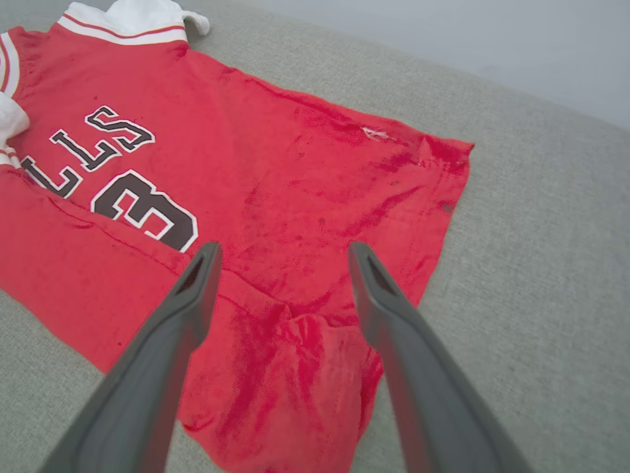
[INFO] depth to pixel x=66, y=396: 16.5 centimeters
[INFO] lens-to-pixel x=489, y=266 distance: 21.4 centimeters
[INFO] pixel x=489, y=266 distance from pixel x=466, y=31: 40.3 centimeters
